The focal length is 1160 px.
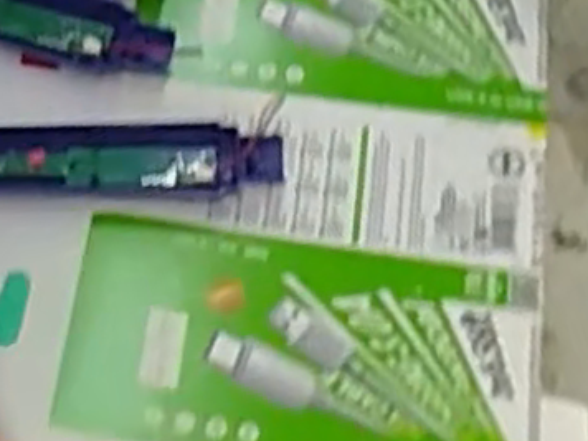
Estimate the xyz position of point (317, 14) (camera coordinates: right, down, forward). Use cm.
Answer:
(1.1, -10.2, 58.2)

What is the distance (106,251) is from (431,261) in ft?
0.474

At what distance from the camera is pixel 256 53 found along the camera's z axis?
57.3cm

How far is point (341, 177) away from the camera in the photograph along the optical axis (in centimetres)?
55.0

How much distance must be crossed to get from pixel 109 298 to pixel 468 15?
22.8 cm

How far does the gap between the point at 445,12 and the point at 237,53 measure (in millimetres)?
105

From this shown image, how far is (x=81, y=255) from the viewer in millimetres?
515

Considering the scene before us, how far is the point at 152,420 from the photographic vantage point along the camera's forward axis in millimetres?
493

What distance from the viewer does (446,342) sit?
1.717 ft

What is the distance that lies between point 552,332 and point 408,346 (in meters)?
0.066

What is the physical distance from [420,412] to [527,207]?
11.0 centimetres

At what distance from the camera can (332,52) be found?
577 millimetres

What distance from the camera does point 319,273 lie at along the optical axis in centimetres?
52.9

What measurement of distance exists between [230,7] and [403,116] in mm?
102

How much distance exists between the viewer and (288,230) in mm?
538

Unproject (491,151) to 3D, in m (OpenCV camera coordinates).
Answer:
(0.089, -0.033, 0.561)

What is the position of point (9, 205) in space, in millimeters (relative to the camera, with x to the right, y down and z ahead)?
(-128, -6, 513)

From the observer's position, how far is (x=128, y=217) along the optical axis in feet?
1.719
